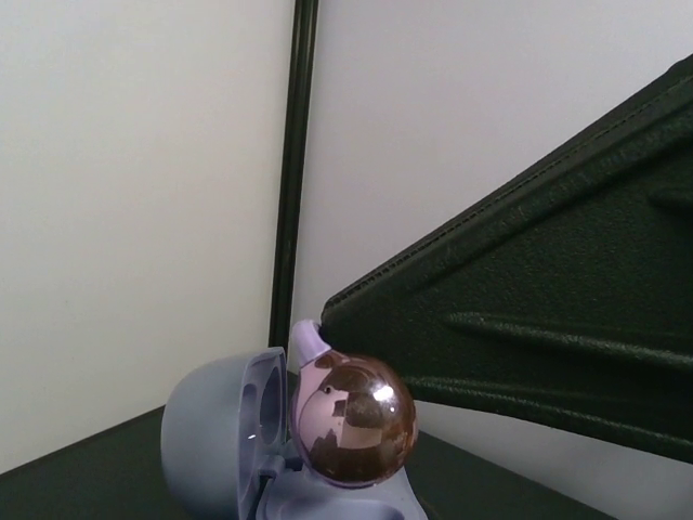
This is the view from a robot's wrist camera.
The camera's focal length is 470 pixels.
camera distance difference the surface at (97, 368) vs the surface at (5, 372): 10 cm
the surface at (556, 488) behind the surface at (595, 332) (depth): 60 cm
farther object (the surface at (543, 237) | the surface at (245, 115)): the surface at (245, 115)
the surface at (500, 459) depth value: 71 cm
